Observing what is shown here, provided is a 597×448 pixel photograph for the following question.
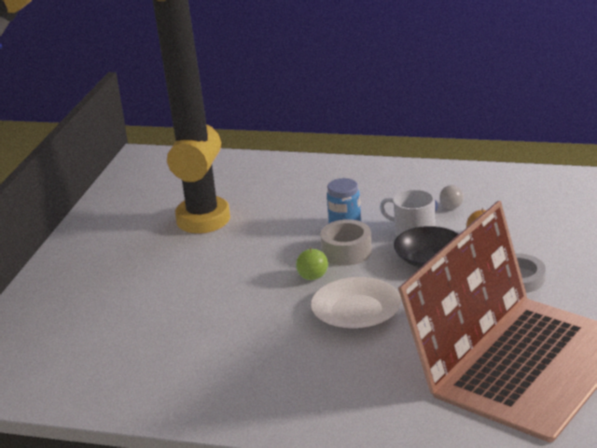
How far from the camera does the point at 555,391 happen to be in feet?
6.502

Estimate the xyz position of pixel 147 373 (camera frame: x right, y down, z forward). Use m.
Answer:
(-0.273, 0.271, 2.133)

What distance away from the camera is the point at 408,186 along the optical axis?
2661 millimetres

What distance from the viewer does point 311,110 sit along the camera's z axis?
193.01 inches

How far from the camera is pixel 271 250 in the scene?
246.7cm

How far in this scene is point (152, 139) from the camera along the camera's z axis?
5023 mm

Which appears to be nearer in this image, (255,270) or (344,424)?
(344,424)

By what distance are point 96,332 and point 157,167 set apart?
2.220 ft

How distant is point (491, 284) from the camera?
2.133 m

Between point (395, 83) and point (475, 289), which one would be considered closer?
point (475, 289)

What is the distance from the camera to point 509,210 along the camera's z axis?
2533 millimetres

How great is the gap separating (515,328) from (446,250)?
23.0cm

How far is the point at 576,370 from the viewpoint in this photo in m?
2.027

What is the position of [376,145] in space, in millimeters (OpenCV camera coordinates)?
(319, -322, 4813)

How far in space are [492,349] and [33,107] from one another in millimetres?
3573

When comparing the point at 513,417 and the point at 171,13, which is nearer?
the point at 513,417

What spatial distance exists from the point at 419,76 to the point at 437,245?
93.65 inches
